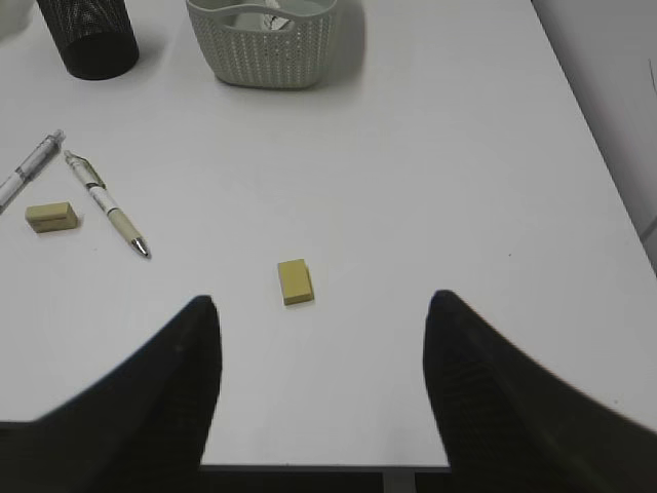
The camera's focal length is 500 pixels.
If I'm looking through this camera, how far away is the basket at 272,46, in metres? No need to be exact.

Approximately 0.48 metres

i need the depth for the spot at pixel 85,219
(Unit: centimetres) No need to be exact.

Approximately 42 centimetres

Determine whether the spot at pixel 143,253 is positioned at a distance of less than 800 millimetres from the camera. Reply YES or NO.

YES

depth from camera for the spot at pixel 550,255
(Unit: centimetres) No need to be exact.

Approximately 41 centimetres

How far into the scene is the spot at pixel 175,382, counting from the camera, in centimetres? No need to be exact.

Approximately 9 centimetres

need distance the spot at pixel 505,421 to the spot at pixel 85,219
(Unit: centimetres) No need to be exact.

Approximately 41 centimetres

